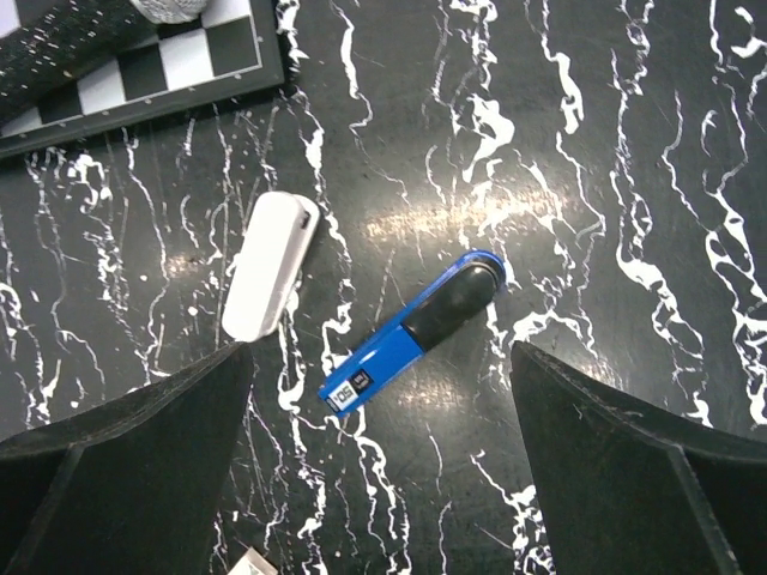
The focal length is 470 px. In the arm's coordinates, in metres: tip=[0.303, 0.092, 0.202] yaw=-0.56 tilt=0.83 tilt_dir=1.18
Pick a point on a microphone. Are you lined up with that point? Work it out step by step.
Microphone: at (62, 44)
Going straight down, the gripper lands at: (420, 315)
Gap right in the picture ≈ -0.239 m
Gap up in the picture ≈ 0.175 m
Picture right, in the arm's axes = (cos(yaw), sin(yaw)) = (cos(-0.56), sin(-0.56)) = (0.847, -0.531)
Picture up, in the arm's axes = (-sin(yaw), cos(yaw)) = (0.531, 0.847)
Move = gap right × picture right + gap up × picture up = -0.239 × (0.847, -0.531) + 0.175 × (0.531, 0.847) = (-0.110, 0.275) m
Target = tip + move = (0.303, 0.092) + (-0.110, 0.275) = (0.193, 0.367) m
Length of the move = √((-0.110)² + 0.275²) = 0.296 m
Lined up (within 0.02 m)? 0.296 ≥ 0.02, so no
